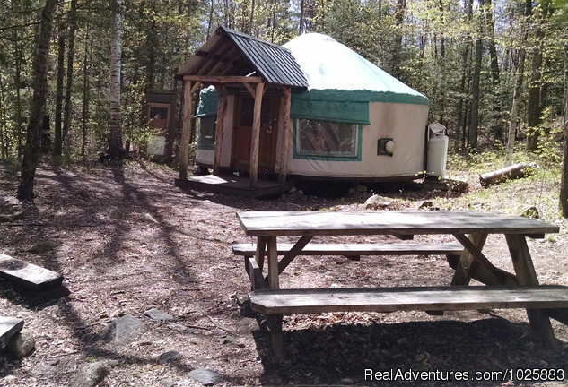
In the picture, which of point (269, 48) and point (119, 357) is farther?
point (269, 48)

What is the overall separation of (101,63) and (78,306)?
1211 centimetres

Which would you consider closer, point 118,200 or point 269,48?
point 118,200

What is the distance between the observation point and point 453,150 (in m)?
19.2

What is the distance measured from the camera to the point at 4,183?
243 inches

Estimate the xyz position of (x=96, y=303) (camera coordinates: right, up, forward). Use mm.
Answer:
(-1271, -745, 3027)

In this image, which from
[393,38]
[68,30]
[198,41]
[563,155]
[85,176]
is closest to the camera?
[563,155]

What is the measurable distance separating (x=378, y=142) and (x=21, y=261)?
7.31m

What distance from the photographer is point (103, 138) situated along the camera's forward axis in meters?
12.9

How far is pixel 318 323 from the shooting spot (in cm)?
289

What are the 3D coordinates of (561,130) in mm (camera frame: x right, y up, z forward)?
(5636, 1286, 9083)

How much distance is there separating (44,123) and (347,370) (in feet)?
35.1

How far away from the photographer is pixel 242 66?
965 centimetres

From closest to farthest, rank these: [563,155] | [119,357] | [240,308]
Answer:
1. [119,357]
2. [240,308]
3. [563,155]

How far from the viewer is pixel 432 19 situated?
472 inches

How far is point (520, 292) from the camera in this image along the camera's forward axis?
2490 millimetres

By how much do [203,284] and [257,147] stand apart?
457 cm

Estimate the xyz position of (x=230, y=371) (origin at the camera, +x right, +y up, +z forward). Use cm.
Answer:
(-27, -89, 224)

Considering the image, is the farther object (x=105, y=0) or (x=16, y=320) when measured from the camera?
(x=105, y=0)

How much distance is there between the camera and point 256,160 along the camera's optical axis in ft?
25.9

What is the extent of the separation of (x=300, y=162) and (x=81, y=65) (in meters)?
8.93

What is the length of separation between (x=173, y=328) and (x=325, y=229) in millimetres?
1123

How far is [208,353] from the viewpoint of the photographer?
2422 millimetres
